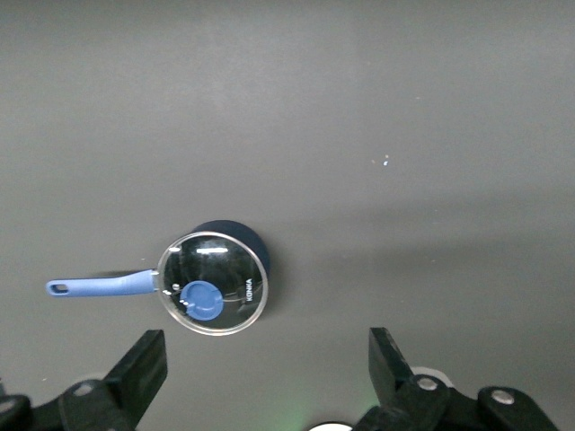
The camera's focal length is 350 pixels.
<question>Could you work out the distance between the point at x=145, y=232 and the point at x=469, y=183 in centimeters? Digits only.</question>
<answer>53.7</answer>
<question>How far away does the point at x=196, y=190 sit from the point where this was shot in centimeters? Digits only.</question>
<answer>57.4</answer>
<question>Find the distance between the point at x=301, y=109 and the camera. [centimeters] Digits only.</question>
<answer>52.8</answer>
<question>Estimate the camera's range to the point at x=190, y=161. [centimeters] Digits only.</question>
<answer>56.2</answer>
